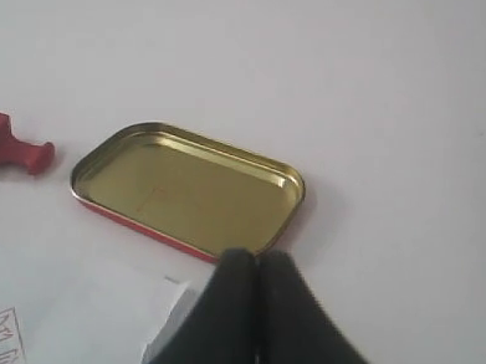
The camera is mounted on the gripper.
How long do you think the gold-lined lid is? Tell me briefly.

Somewhere around 13.3 centimeters.

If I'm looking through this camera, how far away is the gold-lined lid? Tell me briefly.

Roughly 36.8 centimeters.

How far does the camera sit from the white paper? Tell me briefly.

It's roughly 28.3 centimeters from the lens.

